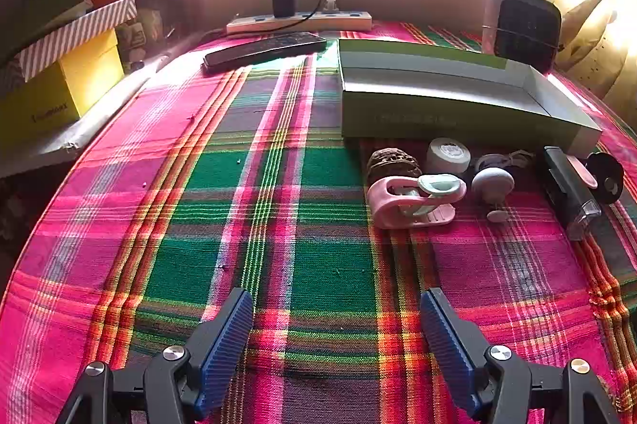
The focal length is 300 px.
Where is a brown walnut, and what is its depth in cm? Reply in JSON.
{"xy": [392, 163], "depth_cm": 15.0}
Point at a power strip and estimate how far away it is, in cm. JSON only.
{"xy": [343, 21], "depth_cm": 42.4}
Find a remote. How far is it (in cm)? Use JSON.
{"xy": [265, 50], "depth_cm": 31.8}
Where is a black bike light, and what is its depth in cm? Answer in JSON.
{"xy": [568, 190], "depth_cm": 14.3}
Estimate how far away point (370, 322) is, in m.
0.119
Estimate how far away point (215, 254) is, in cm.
14.0
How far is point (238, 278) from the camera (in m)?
0.131
